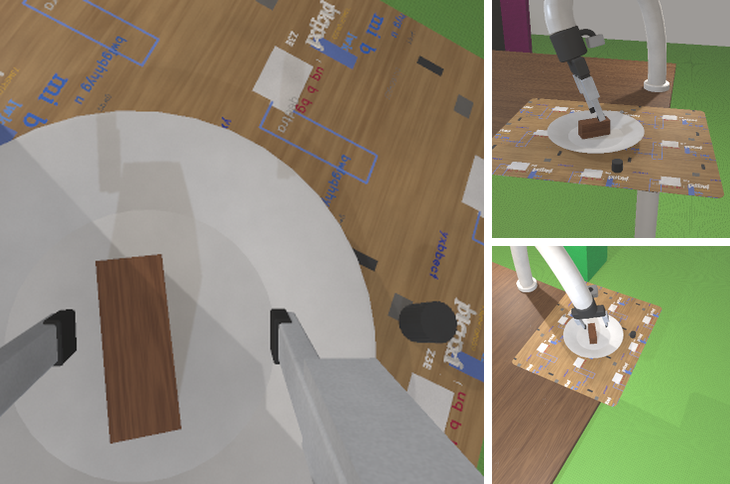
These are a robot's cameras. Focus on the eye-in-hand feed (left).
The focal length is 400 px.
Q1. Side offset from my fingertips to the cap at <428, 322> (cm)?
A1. 13.4 cm right

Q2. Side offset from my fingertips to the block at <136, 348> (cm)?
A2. 1.8 cm left

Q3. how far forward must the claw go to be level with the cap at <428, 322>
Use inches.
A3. 2.5 in

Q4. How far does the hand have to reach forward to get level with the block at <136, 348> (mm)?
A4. 11 mm

